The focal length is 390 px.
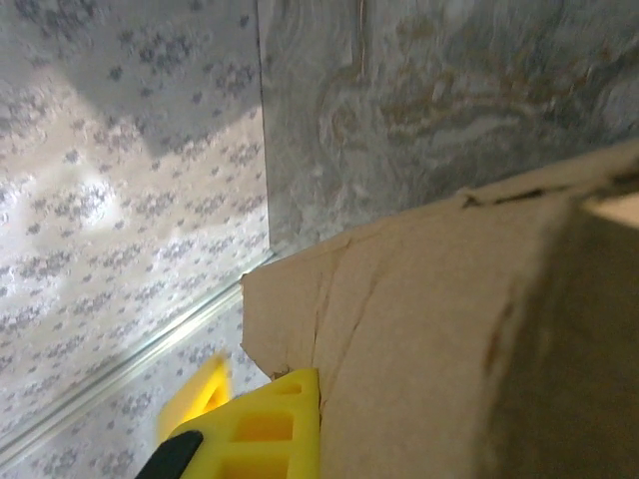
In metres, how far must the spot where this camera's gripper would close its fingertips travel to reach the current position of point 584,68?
0.202

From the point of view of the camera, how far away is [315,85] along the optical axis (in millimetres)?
367

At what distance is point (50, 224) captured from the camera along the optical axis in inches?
15.00

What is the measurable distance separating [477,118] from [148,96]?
28.6 cm

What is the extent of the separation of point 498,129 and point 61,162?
35.7 cm

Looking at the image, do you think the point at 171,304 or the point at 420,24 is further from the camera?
the point at 171,304

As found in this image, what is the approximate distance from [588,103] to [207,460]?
23.3 centimetres

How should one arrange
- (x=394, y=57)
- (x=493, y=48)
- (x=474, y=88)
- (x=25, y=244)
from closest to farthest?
1. (x=493, y=48)
2. (x=474, y=88)
3. (x=394, y=57)
4. (x=25, y=244)

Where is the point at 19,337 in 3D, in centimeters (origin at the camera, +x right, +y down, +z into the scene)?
(-36.1, 11.7, 46.3)

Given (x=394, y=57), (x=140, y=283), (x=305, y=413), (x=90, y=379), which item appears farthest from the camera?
(x=90, y=379)

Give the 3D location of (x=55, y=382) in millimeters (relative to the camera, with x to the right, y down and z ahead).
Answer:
(-403, 217, 585)

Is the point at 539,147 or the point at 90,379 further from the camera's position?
the point at 90,379

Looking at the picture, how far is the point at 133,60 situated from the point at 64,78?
0.181 feet

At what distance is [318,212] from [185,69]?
0.765 feet

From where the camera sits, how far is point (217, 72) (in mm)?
391

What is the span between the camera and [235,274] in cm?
74.9

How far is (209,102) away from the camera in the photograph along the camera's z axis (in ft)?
1.352

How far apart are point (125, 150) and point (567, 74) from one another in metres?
0.367

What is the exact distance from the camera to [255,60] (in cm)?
41.3

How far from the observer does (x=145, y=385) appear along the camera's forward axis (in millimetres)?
667

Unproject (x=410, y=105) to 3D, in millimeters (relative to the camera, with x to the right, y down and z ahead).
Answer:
(67, -101, 290)

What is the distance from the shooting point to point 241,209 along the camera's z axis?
0.605 m

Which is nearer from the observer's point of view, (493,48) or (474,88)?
(493,48)

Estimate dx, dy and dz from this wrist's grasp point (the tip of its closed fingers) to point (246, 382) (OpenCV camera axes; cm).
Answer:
(-13.3, 21.6, 59.2)

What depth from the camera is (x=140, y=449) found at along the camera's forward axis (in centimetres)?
62.1

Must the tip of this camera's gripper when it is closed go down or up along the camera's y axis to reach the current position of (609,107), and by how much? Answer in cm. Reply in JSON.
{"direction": "up", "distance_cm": 10.1}

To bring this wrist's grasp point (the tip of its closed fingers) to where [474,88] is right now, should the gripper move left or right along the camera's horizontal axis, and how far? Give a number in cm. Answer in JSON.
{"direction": "right", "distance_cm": 9.5}
